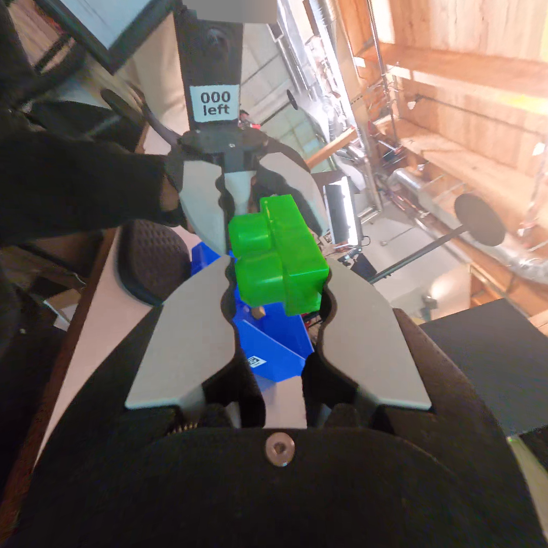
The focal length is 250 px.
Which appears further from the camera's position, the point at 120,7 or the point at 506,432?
the point at 506,432

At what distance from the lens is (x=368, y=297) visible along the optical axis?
9.7cm

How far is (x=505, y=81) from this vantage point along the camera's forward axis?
7.716 feet

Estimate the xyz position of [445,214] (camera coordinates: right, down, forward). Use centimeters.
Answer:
(249.9, -87.0, 363.1)

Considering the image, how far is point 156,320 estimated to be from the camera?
8.6 centimetres

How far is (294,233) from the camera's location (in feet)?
0.405

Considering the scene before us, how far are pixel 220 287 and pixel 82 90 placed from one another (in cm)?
106.6

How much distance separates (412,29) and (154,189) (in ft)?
16.237

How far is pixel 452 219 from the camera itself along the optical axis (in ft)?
11.515

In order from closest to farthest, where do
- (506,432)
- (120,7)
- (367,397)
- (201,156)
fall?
(367,397)
(201,156)
(120,7)
(506,432)

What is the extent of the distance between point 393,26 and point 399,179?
85.88 inches

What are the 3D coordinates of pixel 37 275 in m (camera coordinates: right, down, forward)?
(-0.860, 0.005, 0.936)

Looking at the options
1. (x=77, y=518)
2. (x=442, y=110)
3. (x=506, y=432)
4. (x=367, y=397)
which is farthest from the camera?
(x=442, y=110)

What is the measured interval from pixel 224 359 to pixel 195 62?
0.210 metres

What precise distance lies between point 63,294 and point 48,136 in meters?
0.983

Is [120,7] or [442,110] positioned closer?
[120,7]

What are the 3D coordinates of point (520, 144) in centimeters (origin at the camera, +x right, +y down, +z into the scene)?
(287.4, -151.0, 289.5)

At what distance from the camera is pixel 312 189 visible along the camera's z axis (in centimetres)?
16.8

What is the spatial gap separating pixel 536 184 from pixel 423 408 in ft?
11.387

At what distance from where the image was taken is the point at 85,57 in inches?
29.63

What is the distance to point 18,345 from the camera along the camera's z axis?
249 millimetres

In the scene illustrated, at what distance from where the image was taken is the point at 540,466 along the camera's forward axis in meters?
4.518
